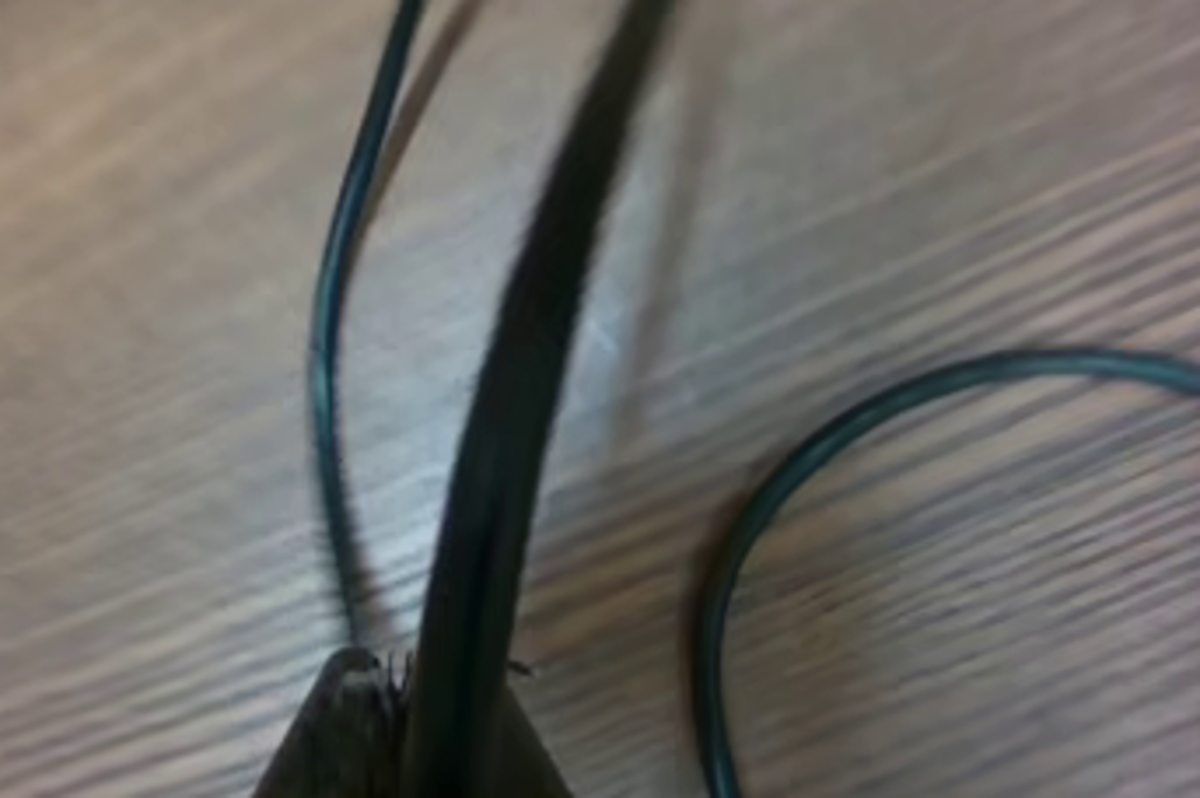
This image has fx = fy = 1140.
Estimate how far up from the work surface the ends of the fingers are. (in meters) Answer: Approximately 0.116 m.
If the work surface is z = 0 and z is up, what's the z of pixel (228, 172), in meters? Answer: Approximately 0.000 m.
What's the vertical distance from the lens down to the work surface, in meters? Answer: Approximately 0.213 m.
